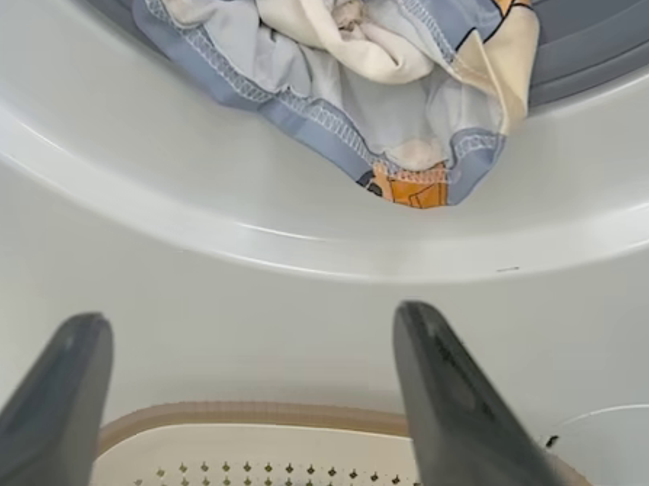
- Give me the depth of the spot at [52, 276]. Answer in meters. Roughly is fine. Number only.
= 0.35
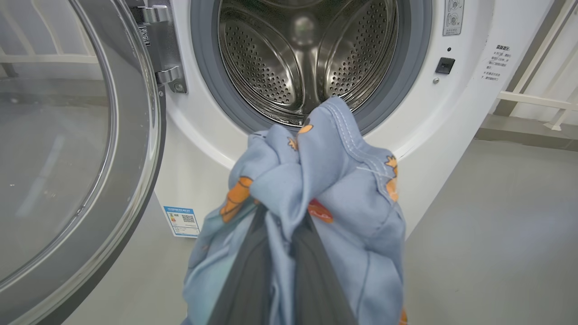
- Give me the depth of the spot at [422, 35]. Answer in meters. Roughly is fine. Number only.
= 0.29
